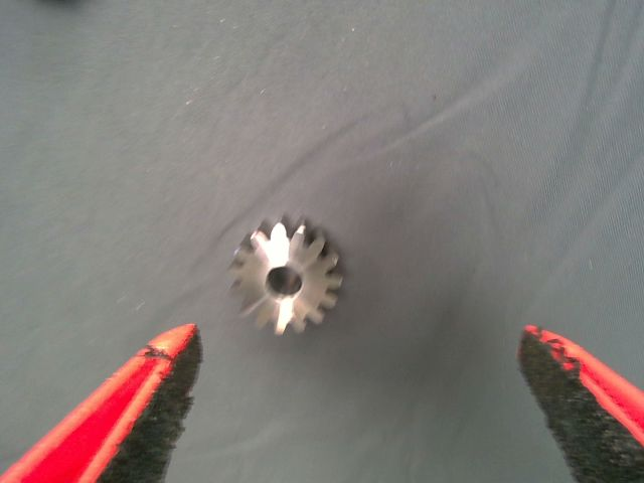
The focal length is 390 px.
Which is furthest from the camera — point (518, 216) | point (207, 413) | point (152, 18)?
point (207, 413)

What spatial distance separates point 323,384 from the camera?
21.8 centimetres

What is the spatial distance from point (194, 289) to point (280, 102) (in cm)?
10.4

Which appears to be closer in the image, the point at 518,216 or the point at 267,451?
the point at 518,216

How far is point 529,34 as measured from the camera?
17.3cm

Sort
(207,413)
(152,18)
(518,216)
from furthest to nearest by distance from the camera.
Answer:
(207,413), (518,216), (152,18)

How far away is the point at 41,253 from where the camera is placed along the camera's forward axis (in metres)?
0.195

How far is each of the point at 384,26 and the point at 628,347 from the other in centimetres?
21.5

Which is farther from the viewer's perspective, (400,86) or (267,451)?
(267,451)

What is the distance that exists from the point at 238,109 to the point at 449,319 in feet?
0.498

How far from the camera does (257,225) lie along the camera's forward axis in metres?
0.193

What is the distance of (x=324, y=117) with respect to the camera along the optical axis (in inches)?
7.09

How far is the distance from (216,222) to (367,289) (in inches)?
3.32

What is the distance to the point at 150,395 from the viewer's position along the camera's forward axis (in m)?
0.072

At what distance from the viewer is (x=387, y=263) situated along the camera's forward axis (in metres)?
0.200

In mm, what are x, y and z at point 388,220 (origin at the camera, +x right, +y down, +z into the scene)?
(30, -8, 194)

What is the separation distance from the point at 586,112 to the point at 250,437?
0.249 m

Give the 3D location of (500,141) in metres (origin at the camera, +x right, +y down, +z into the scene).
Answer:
(0.083, -0.045, 0.185)

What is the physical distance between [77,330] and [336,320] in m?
0.139

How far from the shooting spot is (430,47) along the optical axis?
0.568 feet

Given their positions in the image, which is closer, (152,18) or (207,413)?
(152,18)

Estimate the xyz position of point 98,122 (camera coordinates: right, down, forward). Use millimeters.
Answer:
(-107, -53, 178)

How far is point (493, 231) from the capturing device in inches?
7.73
